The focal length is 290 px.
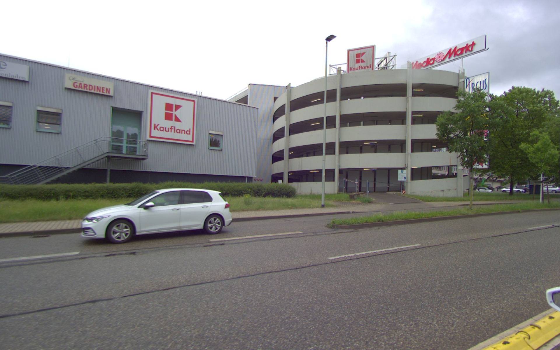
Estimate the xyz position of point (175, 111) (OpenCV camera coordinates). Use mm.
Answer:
(-9278, -5511, 25043)

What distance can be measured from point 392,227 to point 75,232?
1061cm

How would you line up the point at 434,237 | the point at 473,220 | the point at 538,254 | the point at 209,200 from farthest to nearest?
the point at 473,220
the point at 209,200
the point at 434,237
the point at 538,254

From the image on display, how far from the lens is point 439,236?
8.36m

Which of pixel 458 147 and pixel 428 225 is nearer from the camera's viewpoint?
pixel 428 225

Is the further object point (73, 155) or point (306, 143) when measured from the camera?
point (306, 143)

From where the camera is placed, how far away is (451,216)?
13.3 m

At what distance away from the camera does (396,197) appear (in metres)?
25.3

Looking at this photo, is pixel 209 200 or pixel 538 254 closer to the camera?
pixel 538 254

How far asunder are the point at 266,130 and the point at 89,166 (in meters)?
25.3

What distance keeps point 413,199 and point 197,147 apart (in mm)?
19557

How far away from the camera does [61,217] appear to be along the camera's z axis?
11.3m

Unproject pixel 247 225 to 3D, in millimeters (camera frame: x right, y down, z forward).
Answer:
(-1297, 1706, 10625)

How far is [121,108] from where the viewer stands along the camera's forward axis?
2387 cm

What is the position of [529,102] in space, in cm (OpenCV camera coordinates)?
(2877, -832, 3342)

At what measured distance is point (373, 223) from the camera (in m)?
11.2

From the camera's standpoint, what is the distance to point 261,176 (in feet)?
141

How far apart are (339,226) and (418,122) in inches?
1225

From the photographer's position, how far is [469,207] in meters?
15.3

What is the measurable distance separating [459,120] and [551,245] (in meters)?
9.71

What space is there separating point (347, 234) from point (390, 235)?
1.24m

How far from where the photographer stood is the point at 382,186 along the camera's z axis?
114ft

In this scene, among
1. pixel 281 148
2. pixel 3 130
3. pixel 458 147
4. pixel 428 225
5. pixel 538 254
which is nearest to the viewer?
pixel 538 254
